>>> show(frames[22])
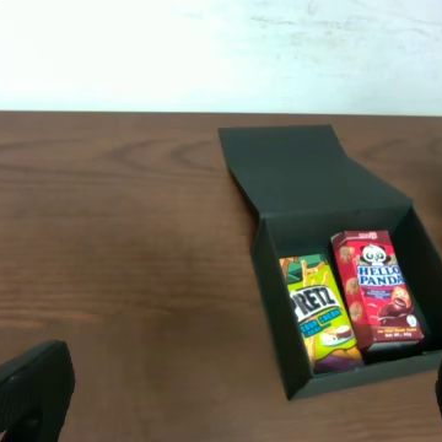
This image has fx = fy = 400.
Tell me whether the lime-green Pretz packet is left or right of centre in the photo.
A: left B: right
B
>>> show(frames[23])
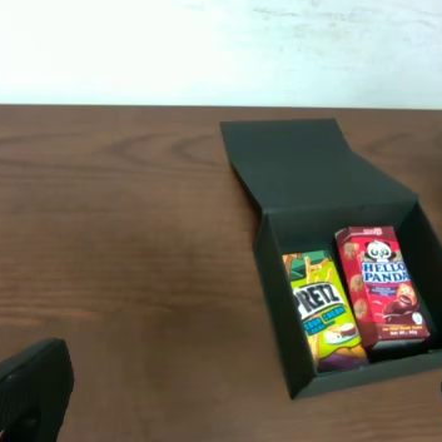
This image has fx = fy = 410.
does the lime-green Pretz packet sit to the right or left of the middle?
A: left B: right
B
